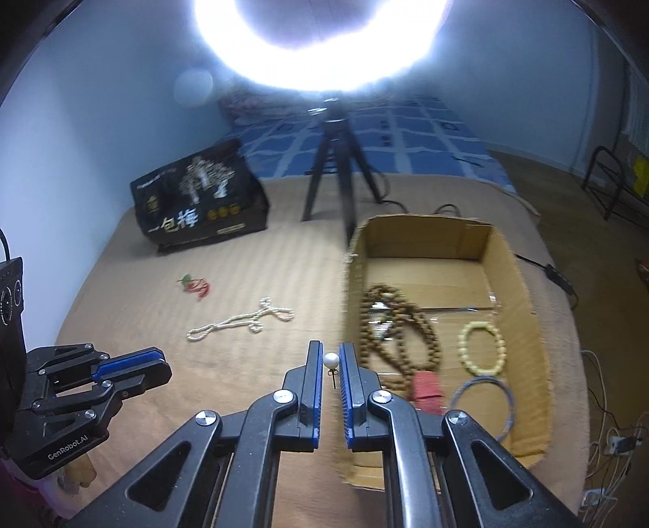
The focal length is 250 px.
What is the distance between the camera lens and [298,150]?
610 mm

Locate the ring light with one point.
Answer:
(320, 44)

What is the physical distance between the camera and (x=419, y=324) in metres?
0.240

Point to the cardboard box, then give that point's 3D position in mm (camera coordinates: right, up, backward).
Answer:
(523, 309), at (191, -26, -185)

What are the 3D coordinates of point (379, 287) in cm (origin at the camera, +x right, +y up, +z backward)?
(5.7, -0.5, -26.3)

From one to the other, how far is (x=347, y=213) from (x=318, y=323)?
13.8 cm

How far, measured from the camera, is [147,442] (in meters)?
0.195

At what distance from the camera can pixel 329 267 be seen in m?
0.321

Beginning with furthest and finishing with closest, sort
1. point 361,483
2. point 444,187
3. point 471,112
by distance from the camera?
point 471,112 > point 444,187 > point 361,483

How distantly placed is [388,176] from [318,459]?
0.459 meters

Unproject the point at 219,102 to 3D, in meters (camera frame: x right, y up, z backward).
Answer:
(-0.472, 0.789, -0.814)

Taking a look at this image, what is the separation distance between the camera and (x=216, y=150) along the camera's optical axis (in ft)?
0.980

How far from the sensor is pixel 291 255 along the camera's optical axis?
1.132 feet

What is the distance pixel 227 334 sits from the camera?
0.278 metres

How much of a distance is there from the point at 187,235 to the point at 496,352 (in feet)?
1.547

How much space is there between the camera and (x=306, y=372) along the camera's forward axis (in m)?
0.093

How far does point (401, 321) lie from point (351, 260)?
0.254 ft

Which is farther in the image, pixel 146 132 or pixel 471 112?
pixel 471 112

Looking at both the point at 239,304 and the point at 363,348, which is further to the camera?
the point at 239,304
